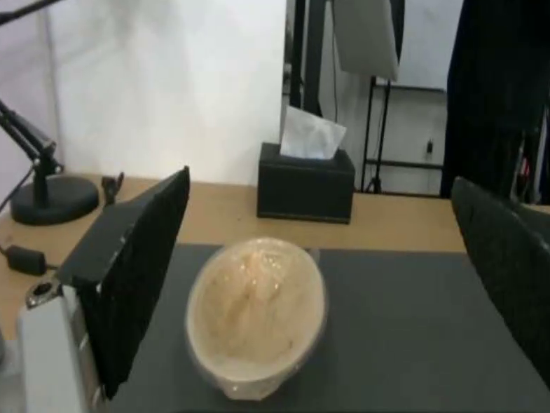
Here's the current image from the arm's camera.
Locate the bowl and estimate the distance from the camera (cm). Answer: (257, 315), 44.2 centimetres
